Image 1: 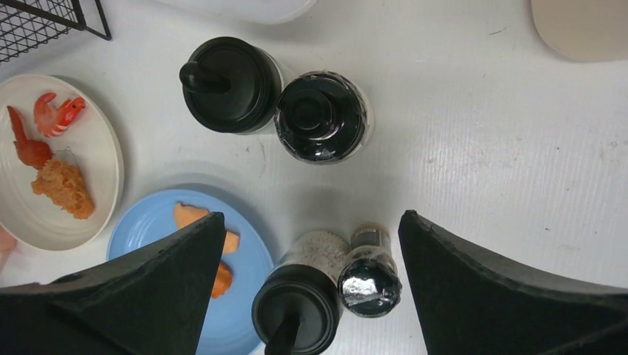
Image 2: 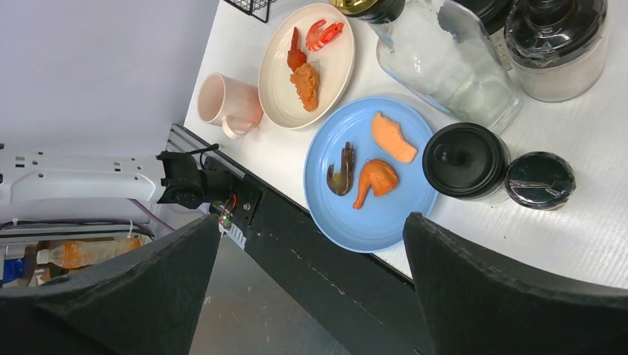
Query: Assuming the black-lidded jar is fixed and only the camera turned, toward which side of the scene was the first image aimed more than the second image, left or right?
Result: Right.
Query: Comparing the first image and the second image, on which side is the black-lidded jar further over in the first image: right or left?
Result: Left.
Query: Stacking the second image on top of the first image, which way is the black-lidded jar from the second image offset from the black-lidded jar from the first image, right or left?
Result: Right.
